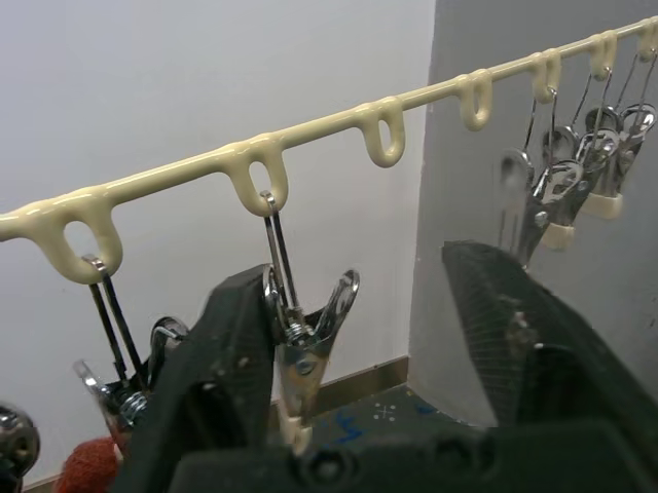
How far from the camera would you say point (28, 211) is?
10.1 centimetres

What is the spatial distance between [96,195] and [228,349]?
62 mm

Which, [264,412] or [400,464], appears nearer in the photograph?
[400,464]

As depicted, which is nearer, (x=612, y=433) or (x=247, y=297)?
(x=612, y=433)

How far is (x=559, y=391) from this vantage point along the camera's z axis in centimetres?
6.7

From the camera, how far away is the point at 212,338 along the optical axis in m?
0.074

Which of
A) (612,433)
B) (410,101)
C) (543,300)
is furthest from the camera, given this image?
(410,101)

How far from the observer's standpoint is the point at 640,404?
2.33 inches

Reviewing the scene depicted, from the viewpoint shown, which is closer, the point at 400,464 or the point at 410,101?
the point at 400,464

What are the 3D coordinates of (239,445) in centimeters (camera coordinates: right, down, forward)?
(-1.7, 3.7, 7.3)

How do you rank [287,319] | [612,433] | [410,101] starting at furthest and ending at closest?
[410,101] → [287,319] → [612,433]

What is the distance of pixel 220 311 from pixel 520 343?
57 mm

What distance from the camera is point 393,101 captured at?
14.3cm

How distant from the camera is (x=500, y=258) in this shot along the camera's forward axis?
3.47 inches

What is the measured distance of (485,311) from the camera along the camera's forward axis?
3.09 inches

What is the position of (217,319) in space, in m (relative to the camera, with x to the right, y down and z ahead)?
(-0.022, 0.015, 0.080)

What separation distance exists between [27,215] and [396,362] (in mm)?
1022

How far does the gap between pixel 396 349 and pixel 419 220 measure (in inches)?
14.28

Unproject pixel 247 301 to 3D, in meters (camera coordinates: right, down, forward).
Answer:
(-0.017, 0.012, 0.085)

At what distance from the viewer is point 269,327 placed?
91mm

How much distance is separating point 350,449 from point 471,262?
1.94 inches

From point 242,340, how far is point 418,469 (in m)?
0.038

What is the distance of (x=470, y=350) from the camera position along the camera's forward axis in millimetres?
90
